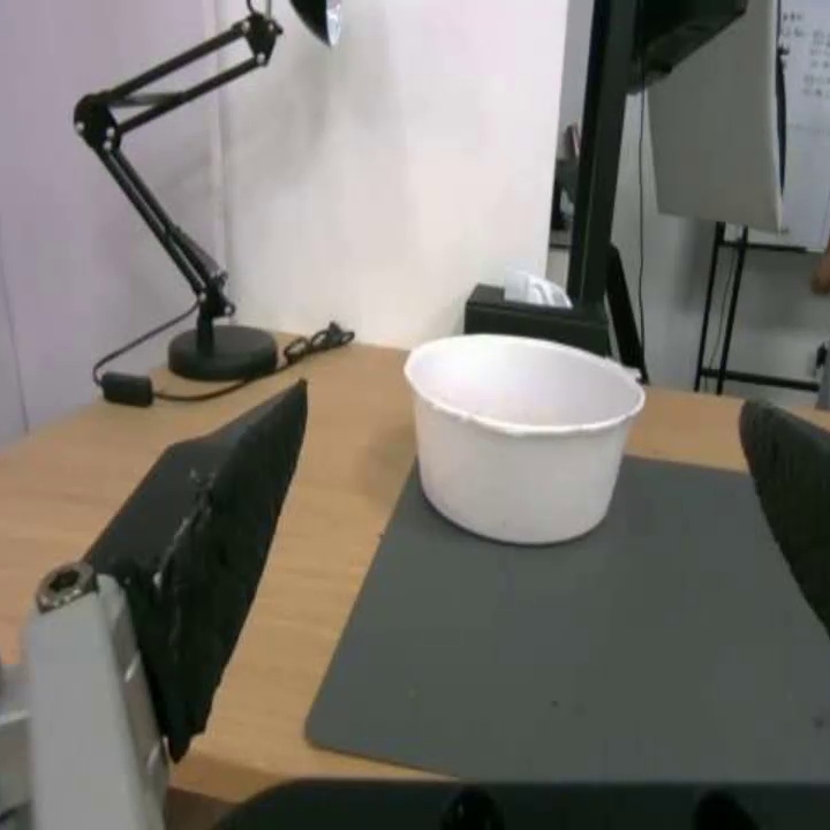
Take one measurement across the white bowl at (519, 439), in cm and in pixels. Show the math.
Real span ≈ 18.6 cm
Edges: (413, 410), (620, 467)
Span in pixels = √((620 − 413)² + (467 − 410)²) = 215 px
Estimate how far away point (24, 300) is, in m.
0.966
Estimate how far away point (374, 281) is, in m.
0.917
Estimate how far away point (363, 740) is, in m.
0.326
